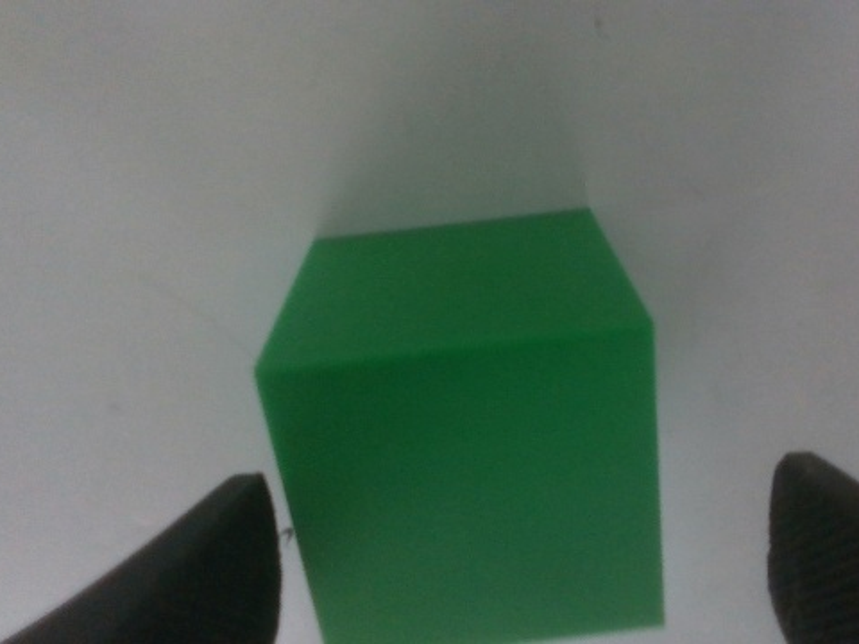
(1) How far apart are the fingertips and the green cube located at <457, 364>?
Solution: 1.3 inches
